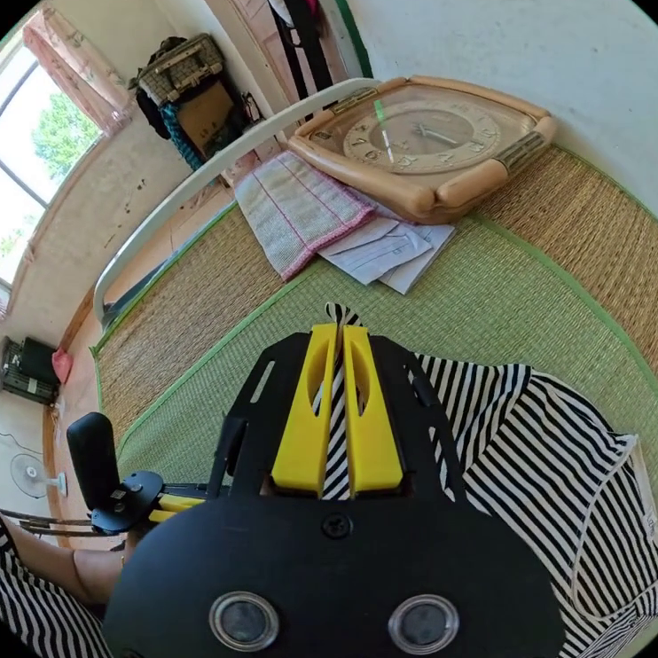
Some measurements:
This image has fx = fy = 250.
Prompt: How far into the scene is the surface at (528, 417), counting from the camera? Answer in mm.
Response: 165 millimeters.

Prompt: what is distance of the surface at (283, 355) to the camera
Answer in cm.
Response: Around 9.6 centimeters.

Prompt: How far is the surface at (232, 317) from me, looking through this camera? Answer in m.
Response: Approximately 0.343 meters.

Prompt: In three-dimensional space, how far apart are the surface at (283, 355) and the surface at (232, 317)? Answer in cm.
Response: Approximately 27.6 centimeters.

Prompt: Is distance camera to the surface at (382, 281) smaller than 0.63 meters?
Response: Yes.

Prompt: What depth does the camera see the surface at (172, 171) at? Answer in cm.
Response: I'd estimate 182.5 centimeters.

